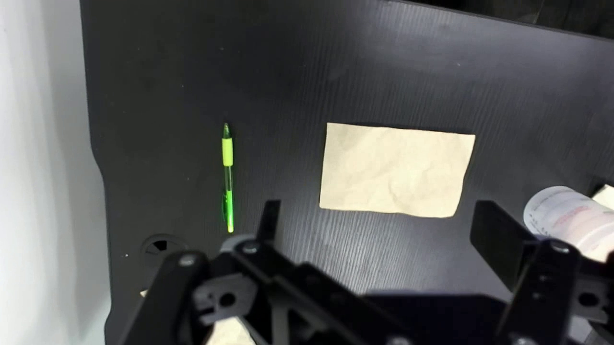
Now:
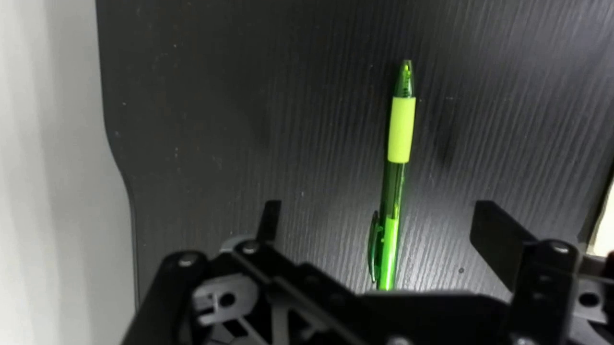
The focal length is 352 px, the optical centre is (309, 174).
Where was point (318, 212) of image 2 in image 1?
[197, 187]
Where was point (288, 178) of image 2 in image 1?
[181, 170]
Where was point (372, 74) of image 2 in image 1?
[215, 125]
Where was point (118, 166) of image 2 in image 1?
[95, 163]
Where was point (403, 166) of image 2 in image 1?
[229, 167]
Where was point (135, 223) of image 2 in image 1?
[104, 192]
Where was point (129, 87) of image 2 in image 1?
[100, 127]
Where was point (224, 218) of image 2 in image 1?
[151, 190]
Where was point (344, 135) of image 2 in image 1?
[205, 151]
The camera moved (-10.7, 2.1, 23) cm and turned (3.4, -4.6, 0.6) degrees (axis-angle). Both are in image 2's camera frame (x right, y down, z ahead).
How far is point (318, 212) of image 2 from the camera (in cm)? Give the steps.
Match in image 1: (197, 187)
Lens distortion: small
With the camera's turn undone = (197, 187) rotated by (-3.4, 4.6, -0.6) degrees = (227, 208)
Parallax in x = 227 - 318 = -91 px
Pixels from centre = 227 - 309 = -82 px
Depth = (focal length × move right - pixels from centre × move ahead) / parallax = (352 × (-10.7) - (-82) × 23) / (-91) = (-3766.4 - (-1886)) / (-91) = -1880.4 / (-91) = 20.7 cm
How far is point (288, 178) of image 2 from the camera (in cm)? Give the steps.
Match in image 1: (181, 170)
Lens distortion: small
With the camera's turn undone = (181, 170) rotated by (-3.4, 4.6, -0.6) degrees = (212, 192)
Parallax in x = 212 - 288 = -76 px
Pixels from centre = 212 - 309 = -97 px
Depth = (focal length × move right - pixels from centre × move ahead) / parallax = (352 × (-10.7) - (-97) × 23) / (-76) = (-3766.4 - (-2231)) / (-76) = -1535.4 / (-76) = 20.2 cm
